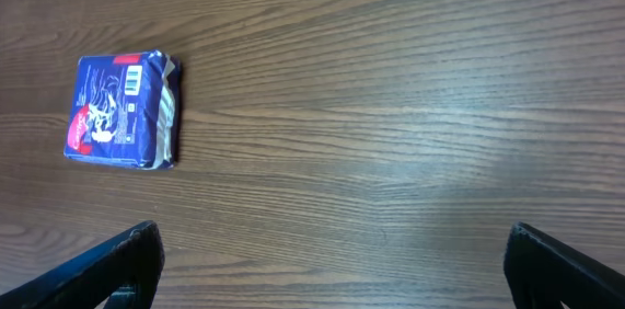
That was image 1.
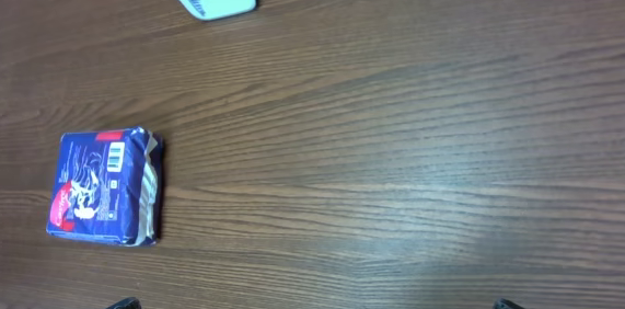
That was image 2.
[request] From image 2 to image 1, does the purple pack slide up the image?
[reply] Yes.
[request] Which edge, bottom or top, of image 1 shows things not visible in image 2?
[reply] Bottom.
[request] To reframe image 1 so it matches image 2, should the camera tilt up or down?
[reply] Up.
